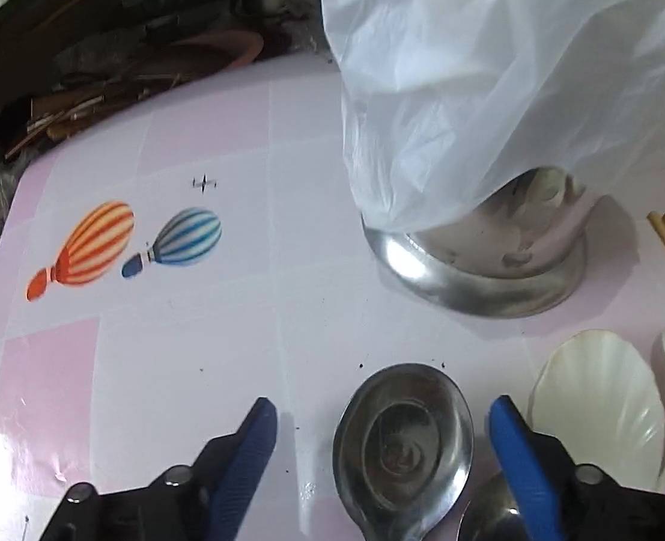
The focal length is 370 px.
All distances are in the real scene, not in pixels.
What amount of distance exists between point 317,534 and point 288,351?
0.239 ft

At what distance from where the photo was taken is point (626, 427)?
107mm

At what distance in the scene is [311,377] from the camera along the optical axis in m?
0.14

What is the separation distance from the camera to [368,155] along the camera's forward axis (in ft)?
0.41

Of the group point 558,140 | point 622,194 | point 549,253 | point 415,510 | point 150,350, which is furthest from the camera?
point 622,194

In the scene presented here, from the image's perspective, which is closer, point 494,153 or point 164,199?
point 494,153

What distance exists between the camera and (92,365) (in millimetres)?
153

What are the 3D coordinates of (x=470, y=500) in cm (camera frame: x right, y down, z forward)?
(4.6, 8.0, 10.4)

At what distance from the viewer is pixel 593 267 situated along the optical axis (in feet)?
0.51

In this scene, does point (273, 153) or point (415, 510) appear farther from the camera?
point (273, 153)

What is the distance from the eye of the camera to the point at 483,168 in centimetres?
8.1

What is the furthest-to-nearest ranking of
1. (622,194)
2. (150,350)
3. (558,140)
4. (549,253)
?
(622,194)
(150,350)
(549,253)
(558,140)

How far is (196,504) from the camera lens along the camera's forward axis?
67 mm

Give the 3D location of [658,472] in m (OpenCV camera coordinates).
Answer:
(0.130, 0.079, 0.088)

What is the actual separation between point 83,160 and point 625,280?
389mm

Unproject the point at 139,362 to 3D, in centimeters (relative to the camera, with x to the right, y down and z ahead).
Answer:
(-9.1, 3.9, 15.1)

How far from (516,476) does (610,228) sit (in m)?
0.17

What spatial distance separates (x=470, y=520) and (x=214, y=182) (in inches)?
8.48

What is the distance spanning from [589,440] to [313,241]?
0.503 ft

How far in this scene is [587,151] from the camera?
0.204ft

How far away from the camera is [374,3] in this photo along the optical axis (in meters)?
0.08

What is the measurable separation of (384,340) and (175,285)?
10.6 centimetres
